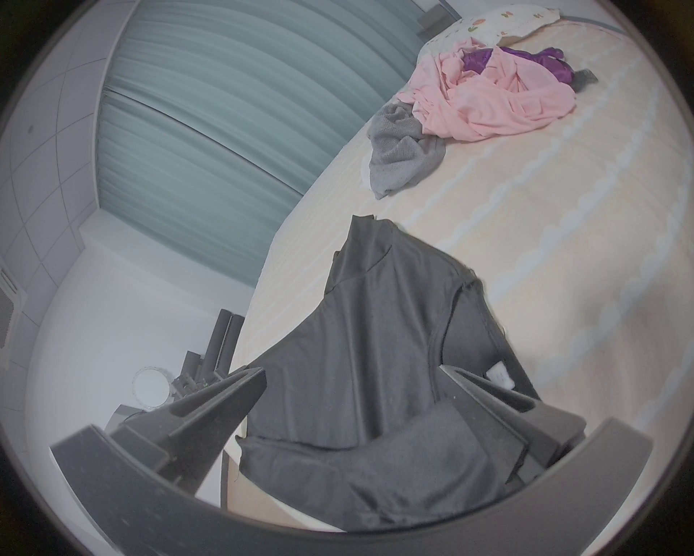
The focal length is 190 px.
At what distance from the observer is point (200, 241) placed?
191.3cm

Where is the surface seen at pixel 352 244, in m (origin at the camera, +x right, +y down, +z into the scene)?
(0.010, -0.055, 0.309)

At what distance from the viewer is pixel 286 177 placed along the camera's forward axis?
1.420 m

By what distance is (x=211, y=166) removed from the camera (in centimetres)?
126.5

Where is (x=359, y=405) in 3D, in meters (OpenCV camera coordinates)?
(0.013, 0.133, 0.172)

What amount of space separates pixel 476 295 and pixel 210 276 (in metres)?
2.888

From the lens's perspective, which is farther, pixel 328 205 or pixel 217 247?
pixel 217 247

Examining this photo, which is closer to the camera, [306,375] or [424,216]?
[424,216]

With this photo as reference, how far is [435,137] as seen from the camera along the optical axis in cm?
26.2

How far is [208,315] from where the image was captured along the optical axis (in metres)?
2.023

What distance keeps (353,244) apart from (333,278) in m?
0.066

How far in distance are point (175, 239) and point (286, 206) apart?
160.6 centimetres

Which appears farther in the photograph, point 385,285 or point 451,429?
point 385,285

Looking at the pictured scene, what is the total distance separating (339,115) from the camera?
3.482 feet

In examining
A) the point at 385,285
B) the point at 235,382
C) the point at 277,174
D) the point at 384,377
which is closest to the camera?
the point at 235,382

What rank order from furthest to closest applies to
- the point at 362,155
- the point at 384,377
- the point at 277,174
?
the point at 277,174 > the point at 362,155 > the point at 384,377

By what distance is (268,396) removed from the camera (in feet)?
1.153

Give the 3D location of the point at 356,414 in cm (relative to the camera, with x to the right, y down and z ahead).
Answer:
(1.0, 14.3, 16.9)

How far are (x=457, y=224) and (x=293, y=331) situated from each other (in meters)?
0.354

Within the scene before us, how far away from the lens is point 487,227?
159 millimetres

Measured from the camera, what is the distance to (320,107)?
3.336ft

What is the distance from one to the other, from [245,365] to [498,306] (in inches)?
30.03

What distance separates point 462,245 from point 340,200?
443mm
